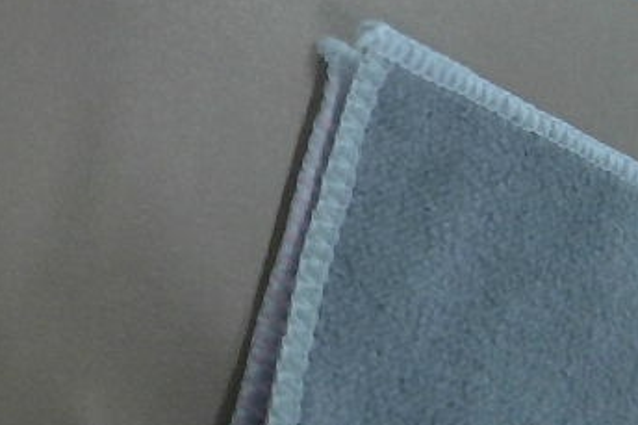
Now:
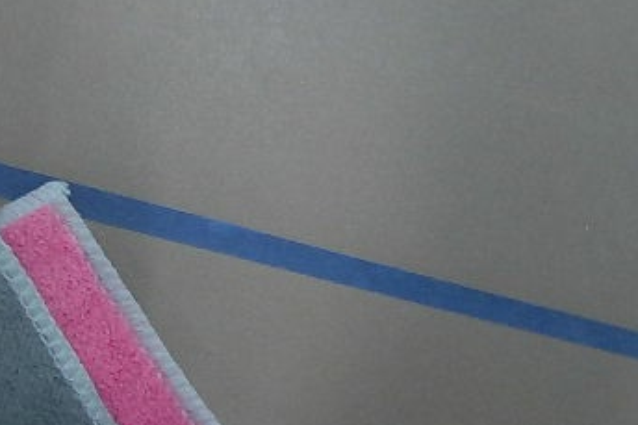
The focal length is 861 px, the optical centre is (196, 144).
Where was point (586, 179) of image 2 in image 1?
out of view
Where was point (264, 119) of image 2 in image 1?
out of view
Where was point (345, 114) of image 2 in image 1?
out of view
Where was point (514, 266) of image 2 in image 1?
out of view
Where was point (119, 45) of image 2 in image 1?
out of view
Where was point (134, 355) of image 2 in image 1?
out of view
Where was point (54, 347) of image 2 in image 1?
out of view
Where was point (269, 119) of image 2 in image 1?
out of view
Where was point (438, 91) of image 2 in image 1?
out of view
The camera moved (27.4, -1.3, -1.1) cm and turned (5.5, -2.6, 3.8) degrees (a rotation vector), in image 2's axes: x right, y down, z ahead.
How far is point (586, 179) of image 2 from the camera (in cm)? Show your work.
Same point in image 1: out of view, so can't triangulate
Depth by eye: about 32.8 cm
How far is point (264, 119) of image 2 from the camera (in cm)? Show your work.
Same point in image 1: out of view, so can't triangulate
Depth by eye: about 29.0 cm
